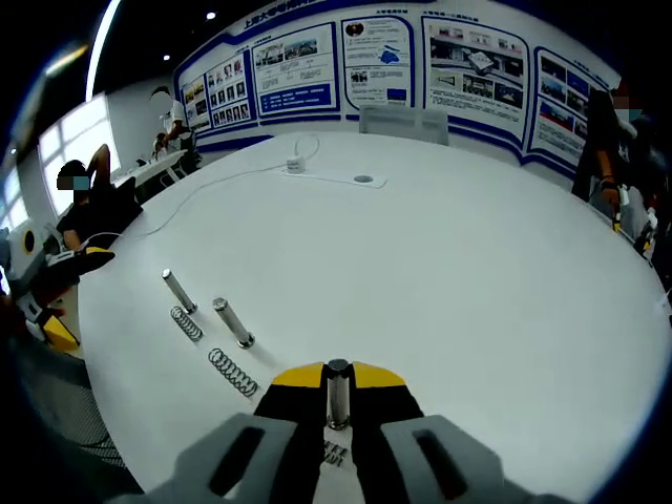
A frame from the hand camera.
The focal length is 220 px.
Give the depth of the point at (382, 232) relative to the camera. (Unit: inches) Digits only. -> 11.6
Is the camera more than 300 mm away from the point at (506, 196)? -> yep
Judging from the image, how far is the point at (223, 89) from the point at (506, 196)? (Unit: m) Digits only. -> 3.582
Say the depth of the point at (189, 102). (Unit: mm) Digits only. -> 2518
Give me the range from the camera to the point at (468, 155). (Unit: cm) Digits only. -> 67.5
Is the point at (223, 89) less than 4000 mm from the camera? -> yep
